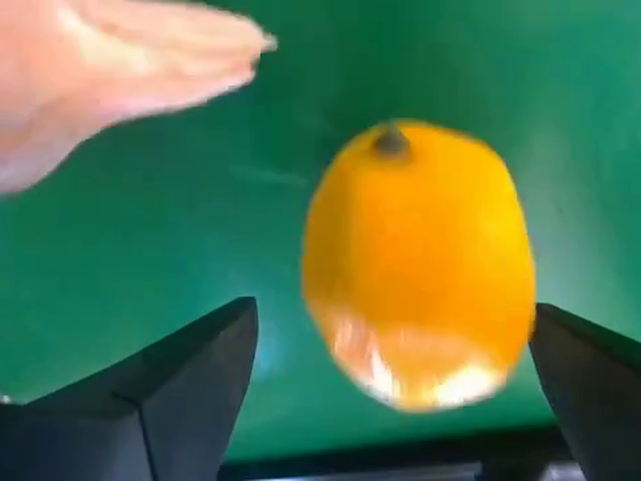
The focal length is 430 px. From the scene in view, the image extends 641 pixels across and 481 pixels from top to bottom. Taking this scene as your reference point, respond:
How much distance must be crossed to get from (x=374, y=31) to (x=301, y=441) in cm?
21.1

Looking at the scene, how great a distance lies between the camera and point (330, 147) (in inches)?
4.07

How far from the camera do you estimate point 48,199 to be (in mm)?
124

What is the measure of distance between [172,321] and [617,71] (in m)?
0.152

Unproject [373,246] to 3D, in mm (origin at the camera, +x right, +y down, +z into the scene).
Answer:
(9, 1, 72)

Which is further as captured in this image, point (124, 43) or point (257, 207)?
point (257, 207)

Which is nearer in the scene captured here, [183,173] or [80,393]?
[80,393]

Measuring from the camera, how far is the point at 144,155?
0.363 ft

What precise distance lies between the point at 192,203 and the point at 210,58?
0.153 ft

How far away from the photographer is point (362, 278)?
0.073m

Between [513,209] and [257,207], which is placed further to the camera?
[257,207]

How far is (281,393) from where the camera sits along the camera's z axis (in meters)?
0.195

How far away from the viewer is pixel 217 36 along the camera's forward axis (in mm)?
82

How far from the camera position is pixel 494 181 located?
75 millimetres

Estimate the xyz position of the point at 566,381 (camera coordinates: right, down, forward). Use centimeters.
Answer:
(5.2, 3.0, 8.6)

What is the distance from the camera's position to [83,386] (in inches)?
2.58

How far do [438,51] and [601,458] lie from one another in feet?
0.278

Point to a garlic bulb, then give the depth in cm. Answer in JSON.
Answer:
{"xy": [56, 92], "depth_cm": 7.3}
